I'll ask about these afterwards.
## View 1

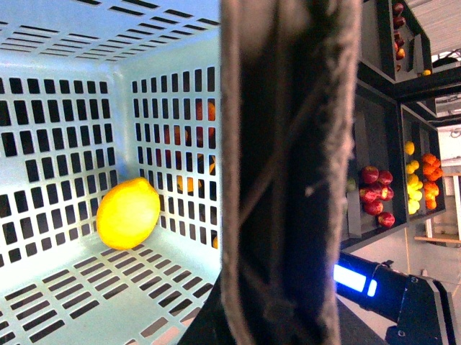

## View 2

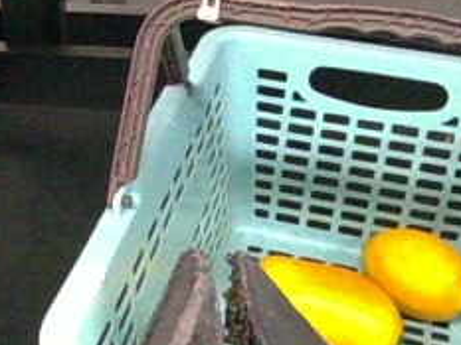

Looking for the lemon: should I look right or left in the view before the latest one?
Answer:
left
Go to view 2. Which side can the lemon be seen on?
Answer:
right
